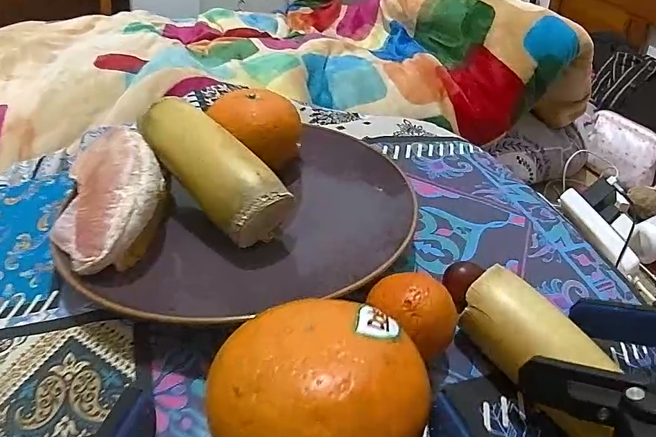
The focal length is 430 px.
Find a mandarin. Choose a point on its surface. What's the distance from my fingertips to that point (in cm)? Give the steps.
Where the fingertips would meet: at (292, 393), depth: about 13.1 cm
Mandarin: at (414, 313), depth: about 14.7 cm
Forward = object depth - fingertip depth = 14.7 - 13.1 = 1.6 cm
Right of the fingertips: about 4.3 cm
Down from the fingertips: about -2.4 cm
Distance = sqrt(forward^2 + right^2 + down^2) = sqrt(1.6^2 + 4.3^2 + (-2.4)^2) = 5.2 cm
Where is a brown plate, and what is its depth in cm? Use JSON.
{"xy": [348, 230], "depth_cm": 21.6}
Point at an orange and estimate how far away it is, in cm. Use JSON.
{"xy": [254, 123], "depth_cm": 23.3}
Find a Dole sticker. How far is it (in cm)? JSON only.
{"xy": [376, 323], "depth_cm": 11.4}
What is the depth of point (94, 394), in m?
0.152
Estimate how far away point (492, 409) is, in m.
0.151
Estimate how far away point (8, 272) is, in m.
0.201
